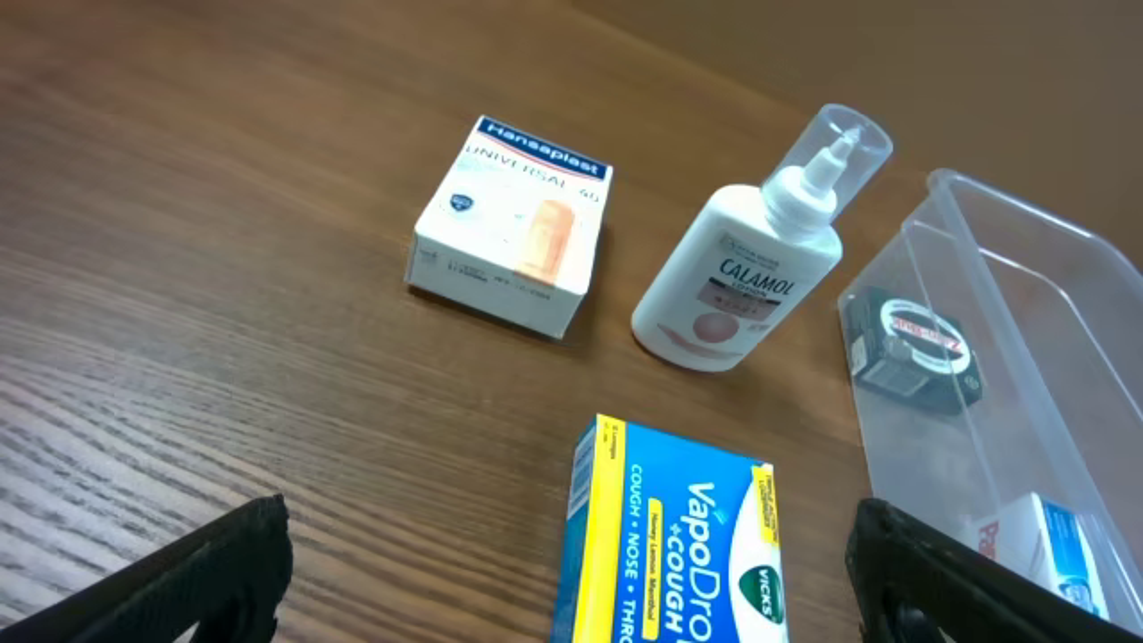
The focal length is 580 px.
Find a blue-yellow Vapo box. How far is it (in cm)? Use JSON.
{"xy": [672, 552], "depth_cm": 20.3}
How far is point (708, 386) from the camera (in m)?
0.301
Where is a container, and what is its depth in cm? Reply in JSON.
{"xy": [1022, 286], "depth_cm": 35.3}
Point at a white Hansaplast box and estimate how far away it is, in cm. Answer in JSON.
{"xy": [506, 234], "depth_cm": 26.3}
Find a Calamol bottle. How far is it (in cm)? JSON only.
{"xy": [756, 252], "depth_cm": 23.9}
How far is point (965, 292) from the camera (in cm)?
26.9
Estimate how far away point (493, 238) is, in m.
0.259
